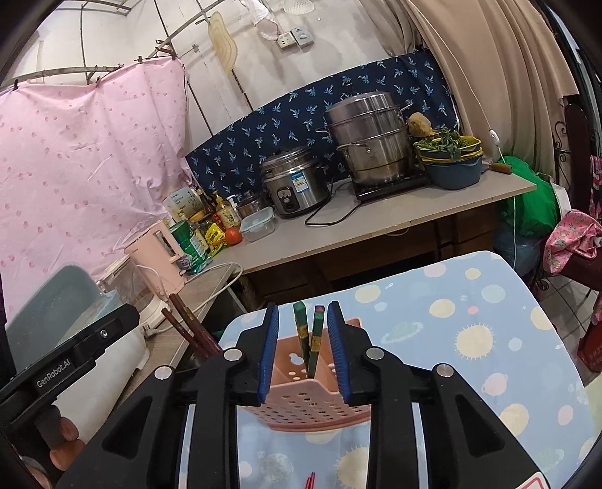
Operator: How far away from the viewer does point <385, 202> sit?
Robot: About 0.755 m
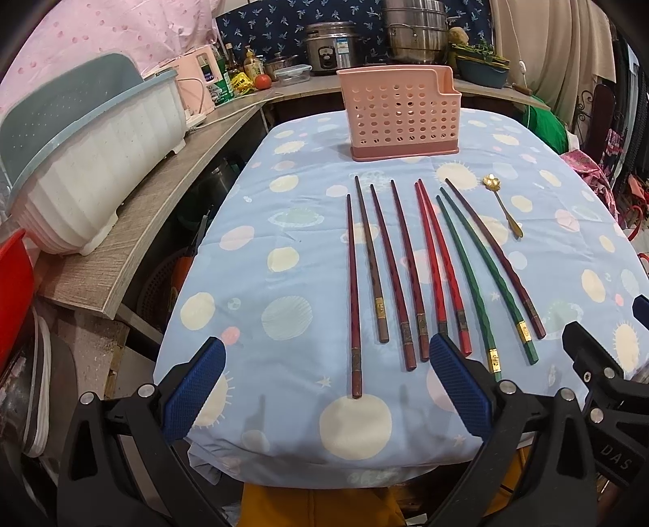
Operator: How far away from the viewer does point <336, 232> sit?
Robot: About 0.278 m
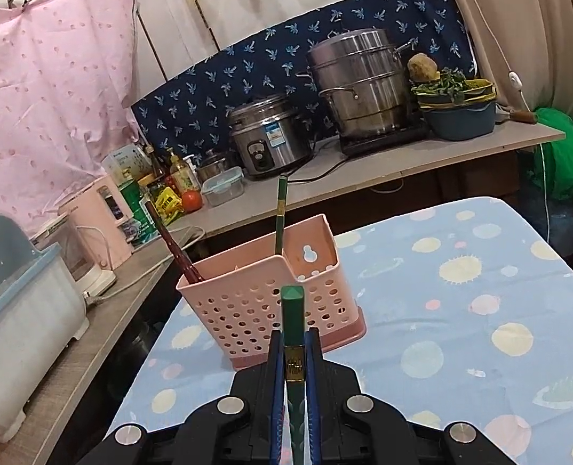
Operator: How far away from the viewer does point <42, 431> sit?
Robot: About 0.324 m
